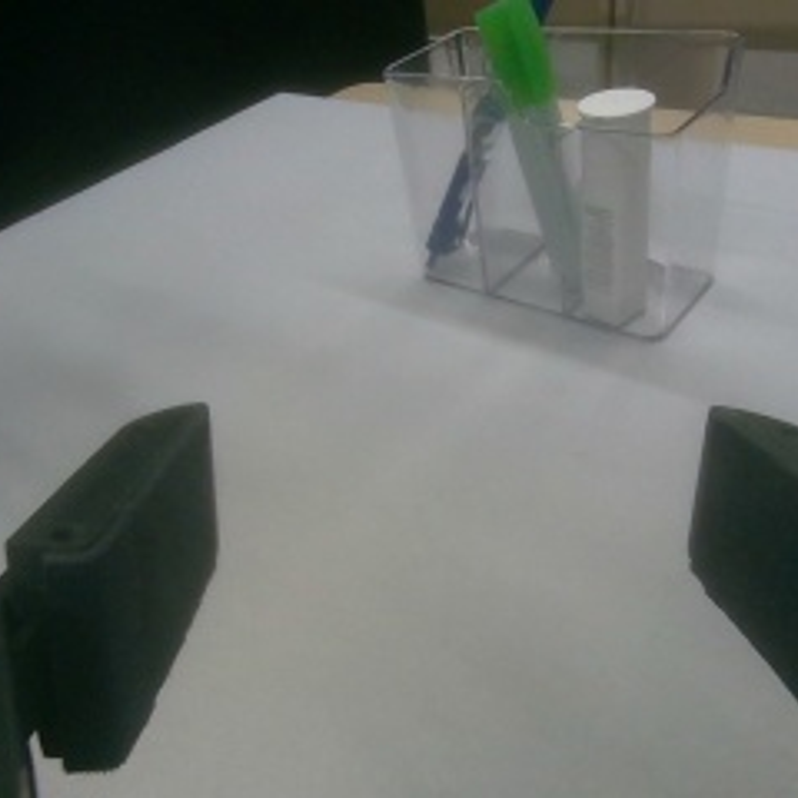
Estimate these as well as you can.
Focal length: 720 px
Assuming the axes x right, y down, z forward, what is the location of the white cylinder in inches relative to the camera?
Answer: (3.1, -3.4, 9.8)
